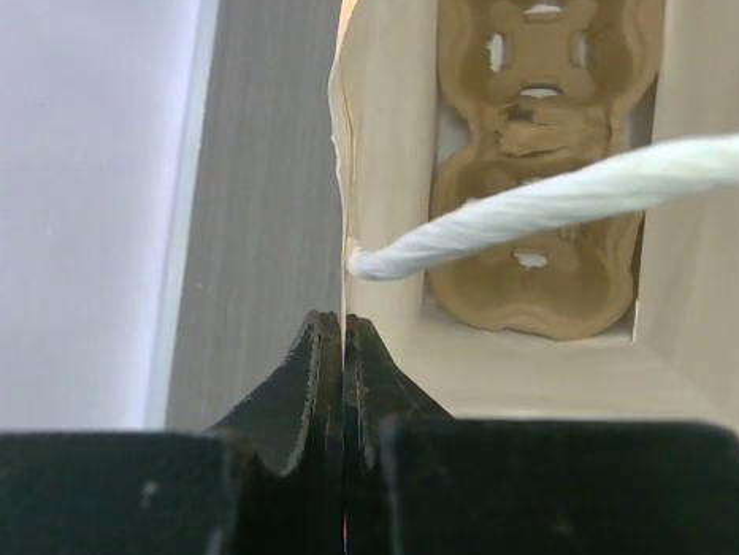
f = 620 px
Judging by eye, the spot at pixel <165, 141> is 21 inches from the camera.
The camera is separated from the spot at pixel <168, 73> by 21 inches.
The range from the camera to the spot at pixel <233, 354> is 19 inches.
